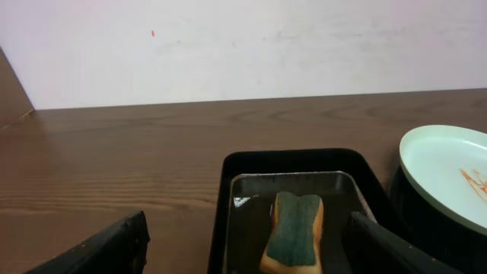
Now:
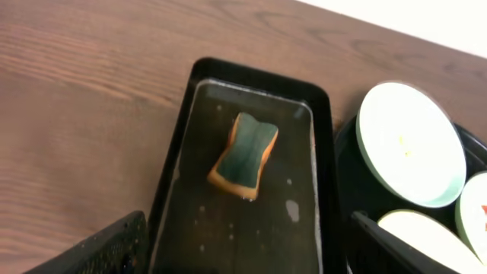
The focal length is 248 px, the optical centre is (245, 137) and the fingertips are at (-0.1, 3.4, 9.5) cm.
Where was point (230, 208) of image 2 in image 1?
out of view
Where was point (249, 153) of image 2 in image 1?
[297, 228]
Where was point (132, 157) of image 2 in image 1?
[177, 263]
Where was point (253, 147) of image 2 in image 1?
[300, 221]
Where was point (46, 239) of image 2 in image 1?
out of view
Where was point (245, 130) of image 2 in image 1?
[287, 207]
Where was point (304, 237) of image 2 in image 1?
out of view
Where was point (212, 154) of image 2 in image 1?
[260, 243]
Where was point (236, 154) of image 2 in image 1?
[284, 232]
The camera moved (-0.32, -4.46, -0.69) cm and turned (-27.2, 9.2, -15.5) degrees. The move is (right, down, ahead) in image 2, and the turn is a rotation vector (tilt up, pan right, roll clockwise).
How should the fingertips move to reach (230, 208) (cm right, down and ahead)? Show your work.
Match in image 1: out of view, so can't triangulate
Depth by eye ~ 27.0 cm
Right of the camera = (x - centre x) * depth / focal length = (230 - 245) * 27.0 / 248 = -1.6 cm
Down from the camera = (y - centre y) * depth / focal length = (208 - 137) * 27.0 / 248 = 7.7 cm
Offset = (right, down, depth) - fingertips = (-1.6, 7.7, 27.0) - (-0.1, 3.4, 9.5) = (-1.5, 4.3, 17.5) cm
Between the fingers? no
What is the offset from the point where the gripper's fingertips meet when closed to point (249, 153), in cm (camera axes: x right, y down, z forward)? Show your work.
Match in image 1: (297, 228)
Lens distortion: small
Without the rotation = (297, 228) rotated by (27.2, -9.2, 15.5) degrees = (246, 111)
Disparity in y = 111 - 153 = -42 px
Pixels from centre = 111 - 137 = -26 px
Depth = (focal length * move down - pixels from centre * move ahead) / disparity = (248 * (-4.46) - (-26) * (-0.69)) / (-42) = (-1106.08 - 17.94) / (-42) = -1124.02 / (-42) = 26.8 cm
Right of the camera = (x - centre x) * depth / focal length = (249 - 245) * 26.8 / 248 = 0.4 cm
Down from the camera = (y - centre y) * depth / focal length = (153 - 137) * 26.8 / 248 = 1.7 cm
Offset = (right, down, depth) - fingertips = (0.4, 1.7, 26.8) - (-0.1, 3.4, 9.5) = (0.5, -1.7, 17.3) cm
Between the fingers? no
